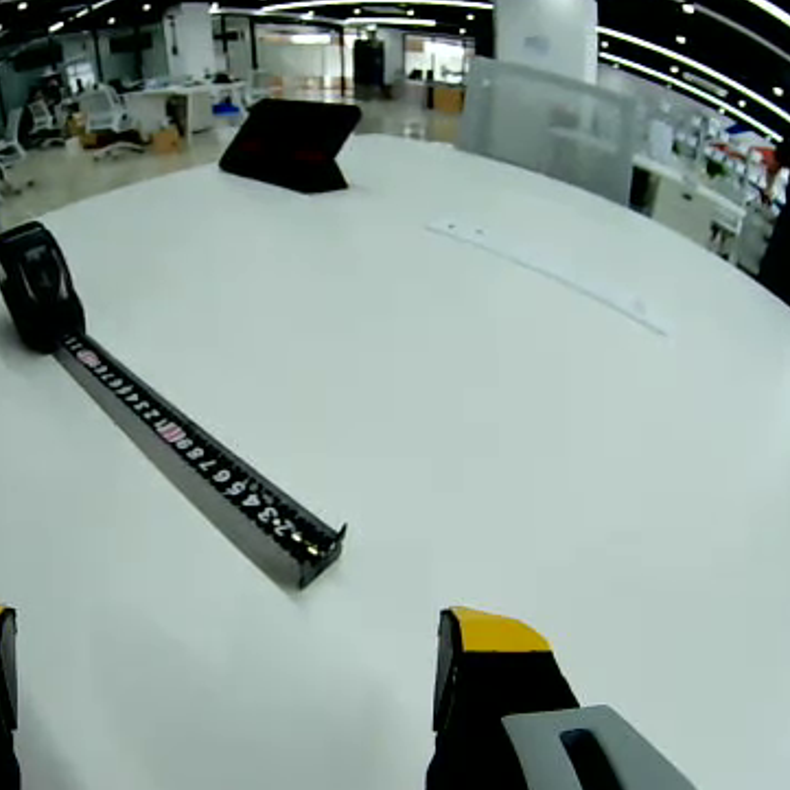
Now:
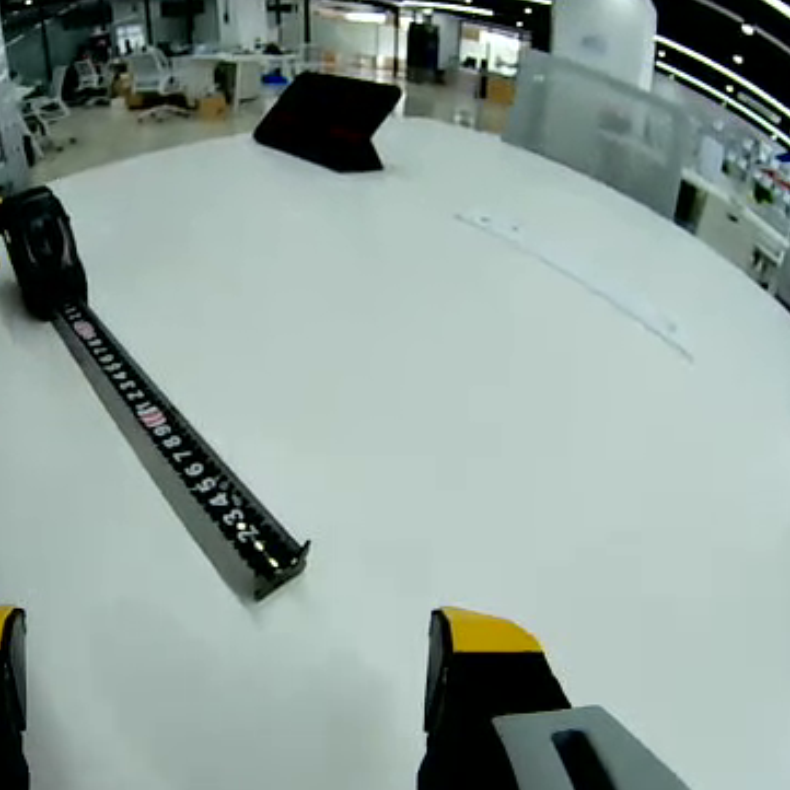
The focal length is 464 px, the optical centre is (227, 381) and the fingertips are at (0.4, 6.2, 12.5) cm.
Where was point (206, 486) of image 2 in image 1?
[237, 490]
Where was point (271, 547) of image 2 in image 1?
[308, 537]
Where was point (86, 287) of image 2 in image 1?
[83, 317]
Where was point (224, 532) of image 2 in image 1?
[261, 528]
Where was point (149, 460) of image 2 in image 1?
[174, 472]
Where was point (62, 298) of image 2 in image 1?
[61, 329]
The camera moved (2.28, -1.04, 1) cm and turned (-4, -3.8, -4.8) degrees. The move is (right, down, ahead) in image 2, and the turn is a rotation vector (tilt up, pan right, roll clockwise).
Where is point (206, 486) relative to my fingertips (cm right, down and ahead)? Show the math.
In image 1: (237, 490)
Lens distortion: small
Corrected for the turn = (237, 490) rotated by (4, 3.8, 4.8) degrees = (260, 458)
Parallax in x = 260 − 206 = 54 px
Pixels from centre = 260 − 227 = 33 px
Depth = (focal length × move right − pixels from centre × move ahead) ÷ parallax = (464 × 2.28 − 33 × 1) ÷ 54 = (1057.92 − 33) ÷ 54 = 1024.92 ÷ 54 = 19.0 cm
Right of the camera = (x − centre x) × depth ÷ focal length = (206 − 227) × 19.0 ÷ 464 = -0.9 cm
Down from the camera = (y − centre y) × depth ÷ focal length = (486 − 381) × 19.0 ÷ 464 = 4.3 cm
From the fingertips = (right, down, depth) − fingertips = (-0.9, 4.3, 19.0) − (0.4, 6.2, 12.5) = (-1.3, -1.9, 6.5) cm
Between the fingers? no
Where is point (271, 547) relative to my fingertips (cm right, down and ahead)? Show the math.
In image 1: (308, 537)
Lens distortion: small
Corrected for the turn = (308, 537) rotated by (4, 3.8, 4.8) degrees = (326, 511)
Parallax in x = 326 − 271 = 55 px
Pixels from centre = 326 − 227 = 99 px
Depth = (focal length × move right − pixels from centre × move ahead) ÷ parallax = (464 × 2.28 − 99 × 1) ÷ 55 = (1057.92 − 99) ÷ 55 = 958.92 ÷ 55 = 17.4 cm
Right of the camera ≈ 1.7 cm
Down from the camera ≈ 6.6 cm
From the fingertips = (right, down, depth) − fingertips = (1.7, 6.6, 17.4) − (0.4, 6.2, 12.5) = (1.3, 0.4, 4.9) cm
Between the fingers? no
